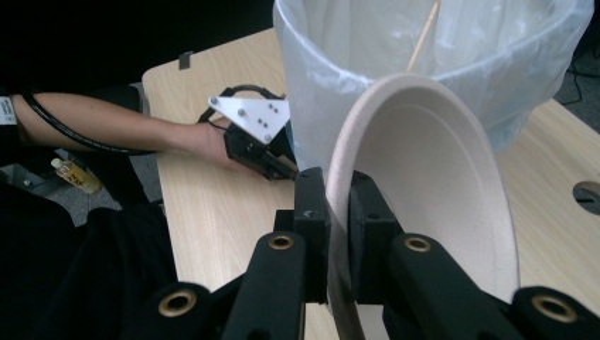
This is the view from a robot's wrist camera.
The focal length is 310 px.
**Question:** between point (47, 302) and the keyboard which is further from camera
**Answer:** I don't see any keyboard in this image.

**Question:** Find a liner. Give the pixel, then the depth in centimetres.
**Answer:** (437, 64), 33.8 cm

**Question:** Need depth of the bowl at (432, 191) from the camera. (in centimetres)
**Answer:** Approximately 16.5 cm

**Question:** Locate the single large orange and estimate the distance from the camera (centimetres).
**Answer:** I'd need a view that shows the single large orange, and this one doesn't.

**Question:** Tell me the distance from the camera to point (94, 228). (in centimetres)
**Answer:** Approximately 46.3 cm

**Question:** When you look at this photo, can you tell me which of the two, point (511, 170) or point (307, 51), is positioned farther away from the camera that took it?
**Answer:** Point (511, 170)

**Question:** Has the small bottle got more than 300 cm of space between it and the camera?
**Answer:** Nope

